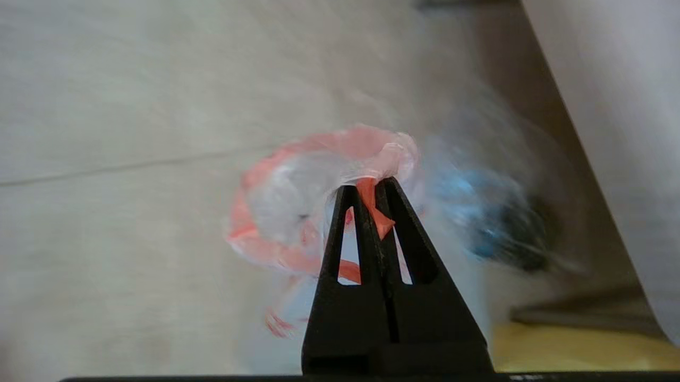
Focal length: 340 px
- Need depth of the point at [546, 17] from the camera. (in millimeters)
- 309 mm
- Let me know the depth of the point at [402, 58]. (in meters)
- 0.738 m
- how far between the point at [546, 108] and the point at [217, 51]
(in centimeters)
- 70.7 cm
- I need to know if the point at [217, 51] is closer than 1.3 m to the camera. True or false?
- true
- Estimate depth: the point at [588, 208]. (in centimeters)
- 57.8 cm
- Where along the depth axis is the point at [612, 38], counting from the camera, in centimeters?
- 26.6 cm
